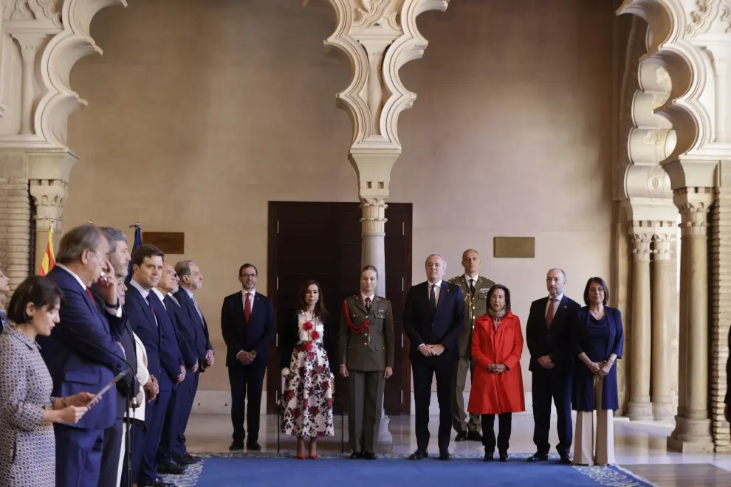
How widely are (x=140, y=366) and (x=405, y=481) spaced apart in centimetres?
263

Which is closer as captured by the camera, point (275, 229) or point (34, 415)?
point (34, 415)

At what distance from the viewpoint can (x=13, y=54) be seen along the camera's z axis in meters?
8.20

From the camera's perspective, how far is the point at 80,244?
414 centimetres

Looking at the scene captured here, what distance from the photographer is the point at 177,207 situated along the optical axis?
10.6 m

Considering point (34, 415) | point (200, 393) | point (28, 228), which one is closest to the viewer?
point (34, 415)

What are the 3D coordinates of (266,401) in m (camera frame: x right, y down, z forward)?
(-1.15, 1.85, 10.56)

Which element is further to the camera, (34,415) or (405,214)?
(405,214)

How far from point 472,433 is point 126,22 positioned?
6141 mm

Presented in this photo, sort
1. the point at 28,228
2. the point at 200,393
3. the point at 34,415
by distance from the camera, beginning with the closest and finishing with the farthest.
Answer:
the point at 34,415, the point at 28,228, the point at 200,393

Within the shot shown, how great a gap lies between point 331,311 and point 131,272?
4.58m

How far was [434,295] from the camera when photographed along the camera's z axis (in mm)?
7930

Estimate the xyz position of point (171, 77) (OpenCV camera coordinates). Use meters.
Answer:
(-2.27, -1.95, 10.62)

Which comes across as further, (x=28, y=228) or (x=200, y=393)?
(x=200, y=393)

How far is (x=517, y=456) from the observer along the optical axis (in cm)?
802

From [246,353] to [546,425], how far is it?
2.74 m

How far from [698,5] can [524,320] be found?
408 cm

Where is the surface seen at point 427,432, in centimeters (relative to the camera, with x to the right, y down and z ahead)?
(54, 164, 786)

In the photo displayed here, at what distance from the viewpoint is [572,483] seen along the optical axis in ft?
22.2

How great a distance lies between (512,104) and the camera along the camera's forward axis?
10.9m

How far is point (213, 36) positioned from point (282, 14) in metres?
0.85

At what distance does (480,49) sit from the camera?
10898 millimetres

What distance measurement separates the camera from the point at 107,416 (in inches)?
164
